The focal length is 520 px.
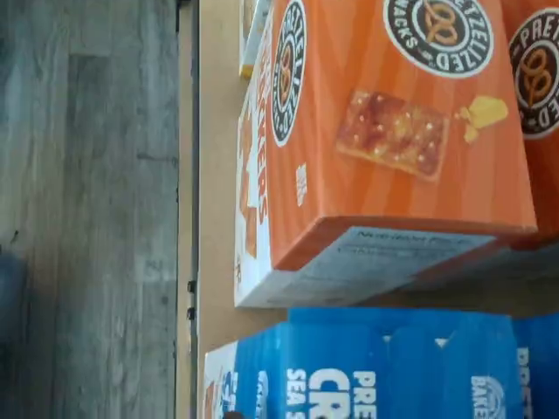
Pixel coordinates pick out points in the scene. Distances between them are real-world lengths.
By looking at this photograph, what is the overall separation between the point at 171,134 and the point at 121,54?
0.215 meters

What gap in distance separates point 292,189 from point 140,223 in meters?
0.929

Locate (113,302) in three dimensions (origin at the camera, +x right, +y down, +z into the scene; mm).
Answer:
(-331, 160, 1012)

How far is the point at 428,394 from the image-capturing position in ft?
0.450

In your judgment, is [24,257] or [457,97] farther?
[24,257]

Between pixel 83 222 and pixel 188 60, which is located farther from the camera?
pixel 188 60

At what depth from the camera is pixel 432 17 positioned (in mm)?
175

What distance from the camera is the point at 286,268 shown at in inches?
8.56

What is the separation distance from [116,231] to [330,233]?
37.49 inches

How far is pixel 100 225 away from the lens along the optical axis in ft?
3.434

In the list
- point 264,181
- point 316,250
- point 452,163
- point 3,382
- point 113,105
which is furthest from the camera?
point 113,105

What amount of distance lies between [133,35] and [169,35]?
7.8 centimetres

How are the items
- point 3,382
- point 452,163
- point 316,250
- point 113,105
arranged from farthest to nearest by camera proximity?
point 113,105, point 3,382, point 316,250, point 452,163

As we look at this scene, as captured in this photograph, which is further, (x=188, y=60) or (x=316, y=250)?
(x=188, y=60)

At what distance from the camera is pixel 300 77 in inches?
7.16

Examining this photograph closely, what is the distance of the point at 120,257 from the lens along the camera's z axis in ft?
3.407

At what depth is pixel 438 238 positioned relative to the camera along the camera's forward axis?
0.169 meters

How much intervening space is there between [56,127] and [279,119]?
3.282 feet

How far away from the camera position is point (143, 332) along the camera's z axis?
1.008 metres

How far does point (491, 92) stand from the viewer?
0.563 ft

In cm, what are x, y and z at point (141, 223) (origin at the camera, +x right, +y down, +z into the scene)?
(-29.5, 1.0, 106.5)

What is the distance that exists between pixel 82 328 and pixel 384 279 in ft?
2.885

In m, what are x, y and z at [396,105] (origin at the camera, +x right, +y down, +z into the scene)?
(0.033, -0.035, 0.162)
